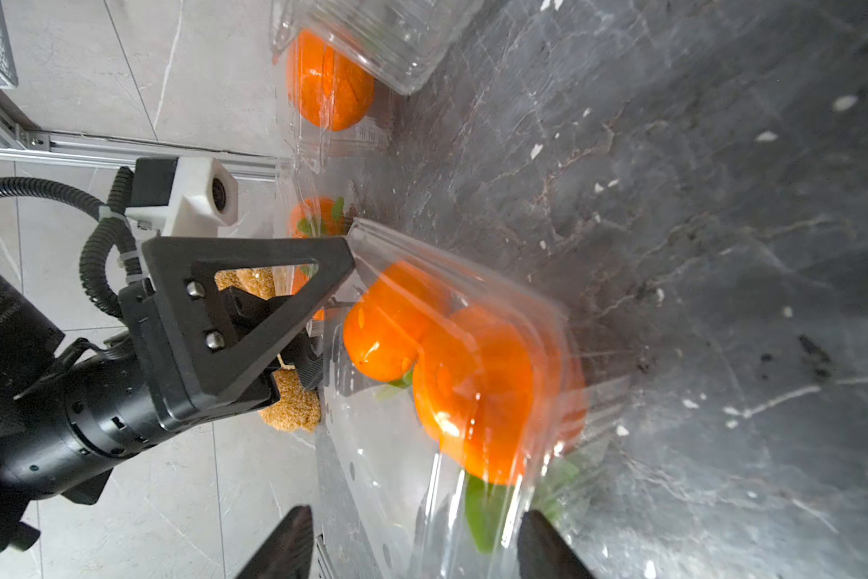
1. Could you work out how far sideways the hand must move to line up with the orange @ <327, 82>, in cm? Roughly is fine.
The left/right gap between the gripper fingers and the orange @ <327, 82> measures 6 cm to the left.
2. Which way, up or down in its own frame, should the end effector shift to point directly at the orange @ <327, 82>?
For pointing at the orange @ <327, 82>, the required vertical shift in gripper coordinates is up.
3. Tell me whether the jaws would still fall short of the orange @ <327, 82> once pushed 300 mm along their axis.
No
